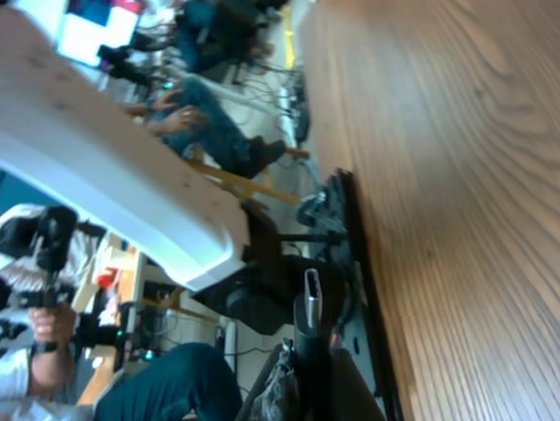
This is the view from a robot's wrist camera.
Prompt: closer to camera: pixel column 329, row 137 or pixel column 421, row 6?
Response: pixel column 421, row 6

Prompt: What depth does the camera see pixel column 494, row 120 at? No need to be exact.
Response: approximately 0.34 m

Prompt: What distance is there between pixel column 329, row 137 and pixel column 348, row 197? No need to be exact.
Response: approximately 0.13 m

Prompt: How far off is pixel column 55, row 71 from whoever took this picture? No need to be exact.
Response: approximately 0.23 m

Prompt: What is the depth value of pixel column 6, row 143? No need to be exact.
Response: approximately 0.23 m

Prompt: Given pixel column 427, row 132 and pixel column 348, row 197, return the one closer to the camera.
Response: pixel column 427, row 132

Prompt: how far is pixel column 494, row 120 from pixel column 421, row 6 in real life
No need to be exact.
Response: approximately 0.21 m

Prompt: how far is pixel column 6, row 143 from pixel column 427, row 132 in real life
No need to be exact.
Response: approximately 0.34 m

